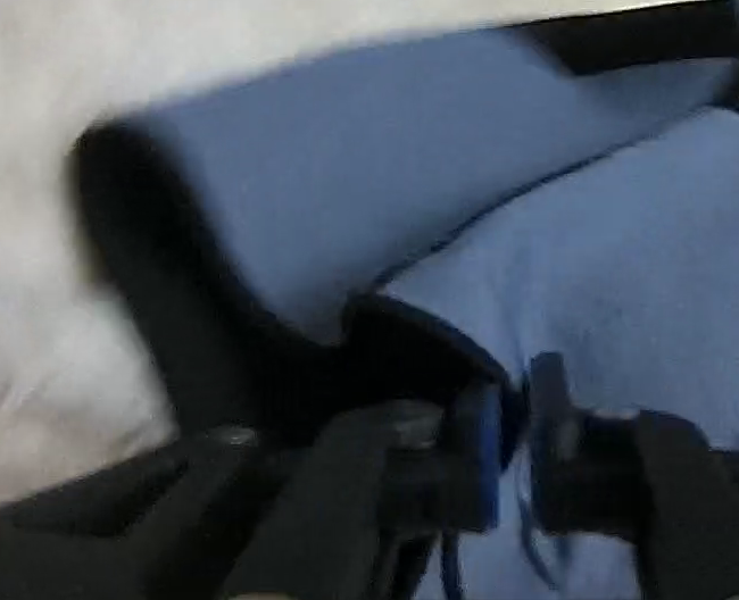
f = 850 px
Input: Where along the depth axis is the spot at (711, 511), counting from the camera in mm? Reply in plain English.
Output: Relative to the camera, the spot at (711, 511) sits at a depth of 73 millimeters.
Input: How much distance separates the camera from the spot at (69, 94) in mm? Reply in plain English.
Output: The z-distance from the camera to the spot at (69, 94) is 170 millimeters.
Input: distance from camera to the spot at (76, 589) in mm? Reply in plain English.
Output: The depth of the spot at (76, 589) is 64 millimeters.
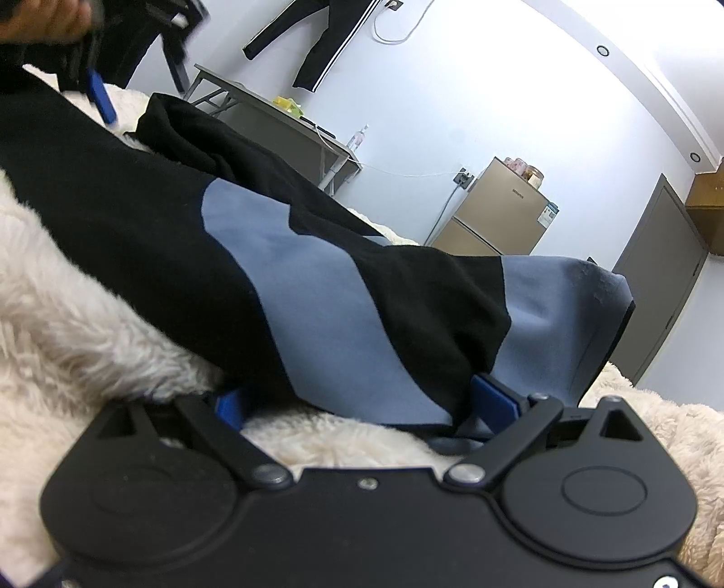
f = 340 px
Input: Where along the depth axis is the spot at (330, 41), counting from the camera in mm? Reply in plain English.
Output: Relative to the camera, the spot at (330, 41) sits at a depth of 1396 millimeters.
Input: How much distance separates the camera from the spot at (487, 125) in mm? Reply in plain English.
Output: The z-distance from the camera to the spot at (487, 125) is 1549 millimeters.
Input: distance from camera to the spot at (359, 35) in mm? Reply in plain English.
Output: The depth of the spot at (359, 35) is 1471 millimeters.
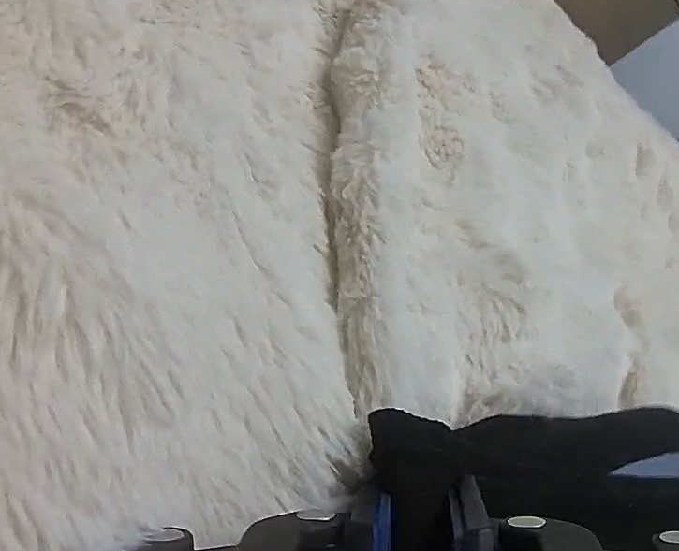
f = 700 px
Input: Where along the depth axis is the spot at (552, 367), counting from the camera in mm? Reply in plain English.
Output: Relative to the camera, the spot at (552, 367) sits at a depth of 238 millimeters.
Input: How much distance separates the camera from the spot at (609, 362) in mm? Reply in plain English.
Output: The z-distance from the camera to the spot at (609, 362) is 287 millimeters.
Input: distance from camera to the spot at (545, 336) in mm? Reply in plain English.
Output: The depth of the spot at (545, 336) is 249 millimeters.
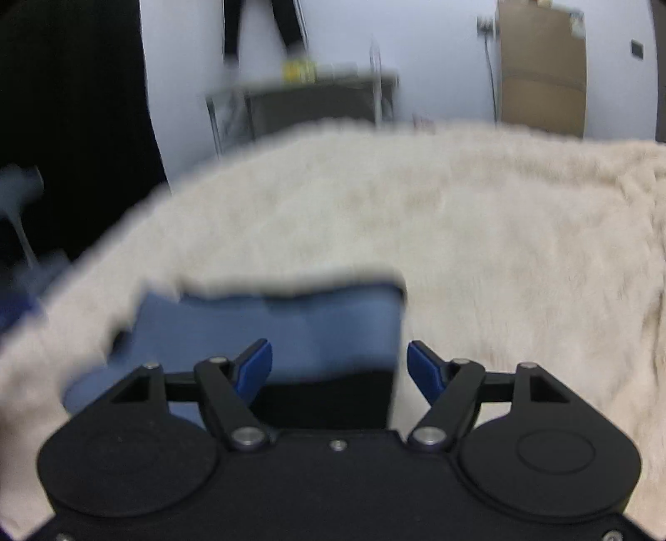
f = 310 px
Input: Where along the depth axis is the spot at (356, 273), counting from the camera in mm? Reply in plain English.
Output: Relative to the camera, the spot at (356, 273) sits at a depth of 299 millimeters.
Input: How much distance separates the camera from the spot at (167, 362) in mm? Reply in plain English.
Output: The z-distance from the camera to the spot at (167, 362) is 203 millimeters.
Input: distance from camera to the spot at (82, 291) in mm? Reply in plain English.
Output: The depth of the spot at (82, 291) is 318 millimeters.
